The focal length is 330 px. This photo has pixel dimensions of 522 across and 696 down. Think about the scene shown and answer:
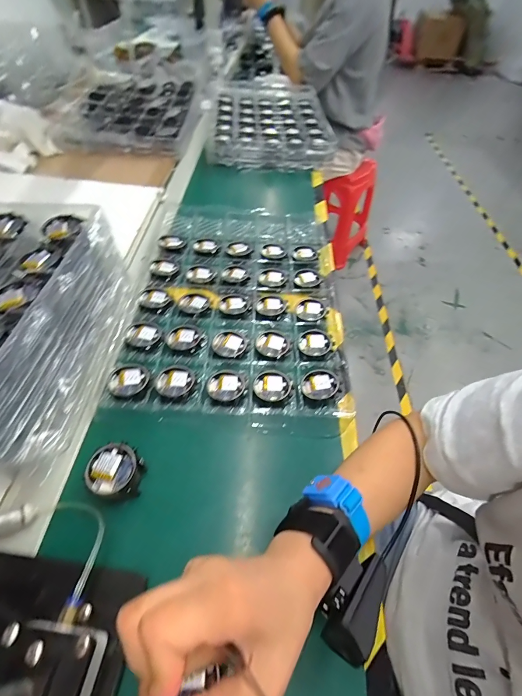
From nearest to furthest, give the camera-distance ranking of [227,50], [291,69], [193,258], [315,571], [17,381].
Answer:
[315,571] < [17,381] < [193,258] < [291,69] < [227,50]

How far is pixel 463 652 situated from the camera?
1.040ft

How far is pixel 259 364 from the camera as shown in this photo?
418 millimetres

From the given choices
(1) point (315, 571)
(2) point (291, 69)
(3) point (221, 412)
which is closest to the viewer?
(1) point (315, 571)

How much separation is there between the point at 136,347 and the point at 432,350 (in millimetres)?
1357

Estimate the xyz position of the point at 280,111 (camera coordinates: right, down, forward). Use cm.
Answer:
(5.3, -66.0, 91.4)

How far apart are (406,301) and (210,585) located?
1.664m

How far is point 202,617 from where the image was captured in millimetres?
159

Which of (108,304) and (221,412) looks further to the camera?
(108,304)

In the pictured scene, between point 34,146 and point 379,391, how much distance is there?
1276 millimetres

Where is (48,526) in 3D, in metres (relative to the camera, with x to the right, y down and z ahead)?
(-0.191, 0.160, 0.294)

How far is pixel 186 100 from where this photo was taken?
91.8cm

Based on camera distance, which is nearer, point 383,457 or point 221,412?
point 383,457

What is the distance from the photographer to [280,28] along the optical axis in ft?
3.764

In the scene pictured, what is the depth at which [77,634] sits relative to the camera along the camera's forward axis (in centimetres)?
21.6

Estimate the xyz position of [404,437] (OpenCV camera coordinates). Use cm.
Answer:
(14.2, 8.9, 32.2)

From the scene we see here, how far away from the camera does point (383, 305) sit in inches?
64.04

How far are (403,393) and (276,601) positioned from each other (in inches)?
48.21

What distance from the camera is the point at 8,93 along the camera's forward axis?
0.802 metres

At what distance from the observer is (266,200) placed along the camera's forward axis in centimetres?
85.5

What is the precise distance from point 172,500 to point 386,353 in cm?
123.6

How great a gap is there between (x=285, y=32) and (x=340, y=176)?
537 millimetres

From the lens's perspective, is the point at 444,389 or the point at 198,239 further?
the point at 444,389
